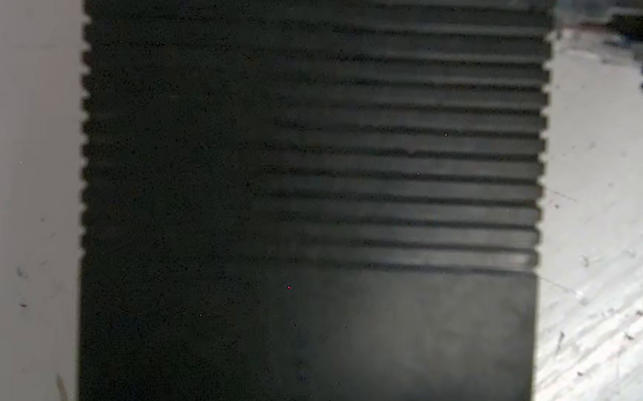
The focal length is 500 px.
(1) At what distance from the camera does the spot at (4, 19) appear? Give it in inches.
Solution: 5.4
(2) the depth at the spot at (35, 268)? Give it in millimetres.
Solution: 138
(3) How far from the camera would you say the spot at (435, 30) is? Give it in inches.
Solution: 2.7
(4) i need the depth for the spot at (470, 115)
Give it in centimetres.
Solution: 6.9
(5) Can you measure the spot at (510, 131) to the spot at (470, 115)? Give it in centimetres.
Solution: 0.6
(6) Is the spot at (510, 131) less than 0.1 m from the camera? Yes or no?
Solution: Yes
